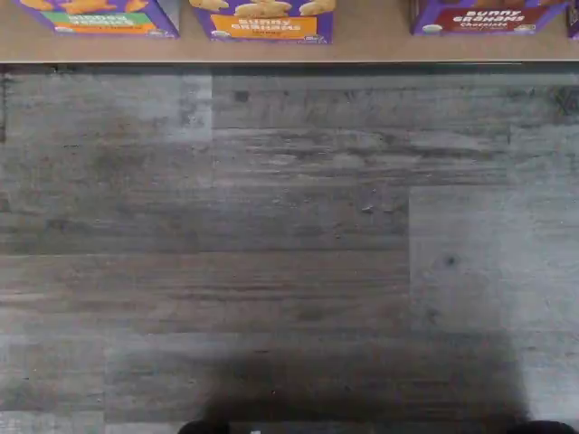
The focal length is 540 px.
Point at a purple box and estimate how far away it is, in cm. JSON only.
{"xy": [298, 22], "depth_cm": 54.9}
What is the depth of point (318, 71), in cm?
69.1
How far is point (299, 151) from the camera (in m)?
0.691
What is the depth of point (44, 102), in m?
0.698
